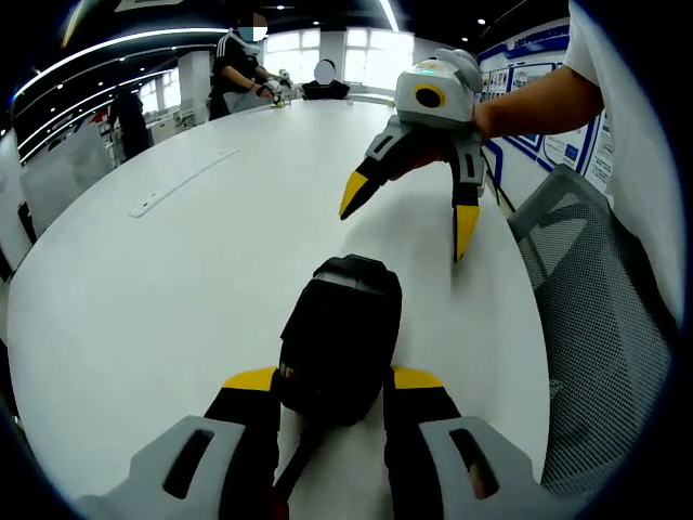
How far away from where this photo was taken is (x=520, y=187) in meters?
1.81

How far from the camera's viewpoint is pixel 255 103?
1.14m

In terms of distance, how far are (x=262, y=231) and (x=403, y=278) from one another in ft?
0.53

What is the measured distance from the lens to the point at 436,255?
0.781 feet

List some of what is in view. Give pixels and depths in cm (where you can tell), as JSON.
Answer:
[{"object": "case", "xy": [340, 324], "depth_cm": 8.3}, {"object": "mesh chair", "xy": [585, 324]}]

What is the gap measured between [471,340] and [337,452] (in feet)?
0.45

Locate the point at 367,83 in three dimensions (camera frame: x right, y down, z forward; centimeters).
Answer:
(56.2, -395.6, 390.3)

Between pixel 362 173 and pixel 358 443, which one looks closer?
pixel 358 443

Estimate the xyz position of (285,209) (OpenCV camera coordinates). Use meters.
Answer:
(-0.072, -0.068, 0.279)

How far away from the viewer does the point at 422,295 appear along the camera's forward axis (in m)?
0.20

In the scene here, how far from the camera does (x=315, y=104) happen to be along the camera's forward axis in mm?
1199

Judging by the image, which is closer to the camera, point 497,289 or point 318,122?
point 497,289

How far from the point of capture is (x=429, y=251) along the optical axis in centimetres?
24.0

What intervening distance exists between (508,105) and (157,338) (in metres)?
0.46

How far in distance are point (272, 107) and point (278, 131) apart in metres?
0.78

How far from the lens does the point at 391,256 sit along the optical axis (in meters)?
0.23

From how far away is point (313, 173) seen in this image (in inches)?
14.27

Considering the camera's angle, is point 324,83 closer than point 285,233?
No
